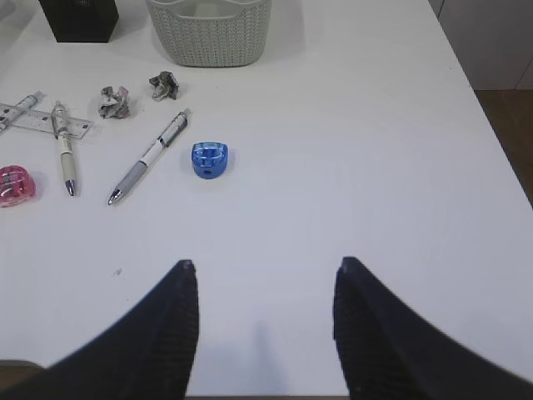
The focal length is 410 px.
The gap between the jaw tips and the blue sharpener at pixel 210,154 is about 31.6 cm.
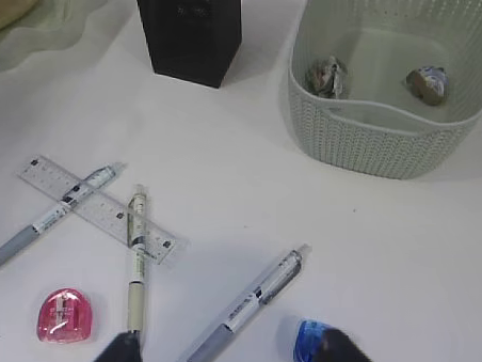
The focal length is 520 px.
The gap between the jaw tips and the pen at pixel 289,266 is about 29.8 cm.
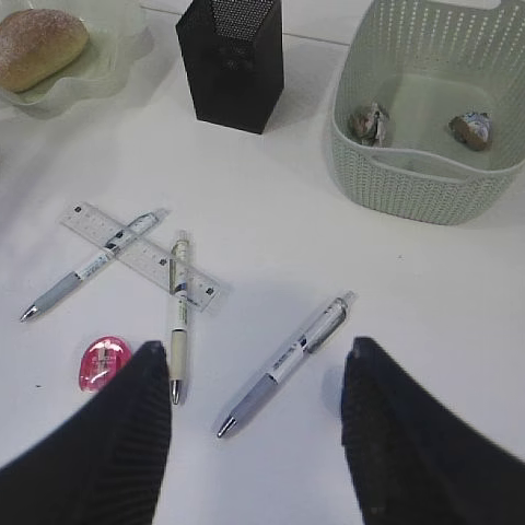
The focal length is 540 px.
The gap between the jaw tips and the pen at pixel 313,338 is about 29.4 cm.
